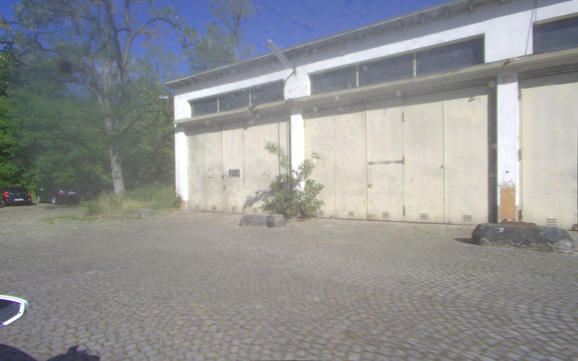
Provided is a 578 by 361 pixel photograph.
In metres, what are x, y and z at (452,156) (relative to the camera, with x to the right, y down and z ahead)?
(4.45, -0.76, 8.04)

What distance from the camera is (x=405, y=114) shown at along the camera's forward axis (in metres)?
8.62

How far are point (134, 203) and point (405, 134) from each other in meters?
12.1

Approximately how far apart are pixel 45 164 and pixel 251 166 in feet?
90.4

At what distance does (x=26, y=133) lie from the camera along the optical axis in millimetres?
26971

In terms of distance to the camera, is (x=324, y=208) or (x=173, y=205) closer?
(x=324, y=208)

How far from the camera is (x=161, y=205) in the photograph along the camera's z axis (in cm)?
1402

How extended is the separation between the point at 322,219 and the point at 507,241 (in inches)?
211

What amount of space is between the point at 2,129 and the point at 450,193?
3674cm

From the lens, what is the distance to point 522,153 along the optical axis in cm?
726

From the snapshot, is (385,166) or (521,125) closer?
(521,125)

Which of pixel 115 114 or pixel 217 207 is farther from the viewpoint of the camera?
pixel 115 114

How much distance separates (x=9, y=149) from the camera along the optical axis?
88.8 feet

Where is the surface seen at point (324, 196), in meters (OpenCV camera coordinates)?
(1.19, 0.35, 9.99)

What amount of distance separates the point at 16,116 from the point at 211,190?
27.6 m

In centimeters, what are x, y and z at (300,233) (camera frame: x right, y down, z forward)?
(28, 116, 746)

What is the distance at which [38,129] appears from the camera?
28.4m

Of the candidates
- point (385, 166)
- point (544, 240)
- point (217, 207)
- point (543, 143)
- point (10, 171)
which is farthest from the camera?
point (10, 171)

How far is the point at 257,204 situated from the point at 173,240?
15.7 feet

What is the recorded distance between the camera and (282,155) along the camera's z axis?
422 inches

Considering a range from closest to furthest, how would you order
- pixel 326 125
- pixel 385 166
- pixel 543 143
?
pixel 543 143, pixel 385 166, pixel 326 125

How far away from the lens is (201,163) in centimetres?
1294

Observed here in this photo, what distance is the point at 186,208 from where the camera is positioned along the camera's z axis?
1336 cm
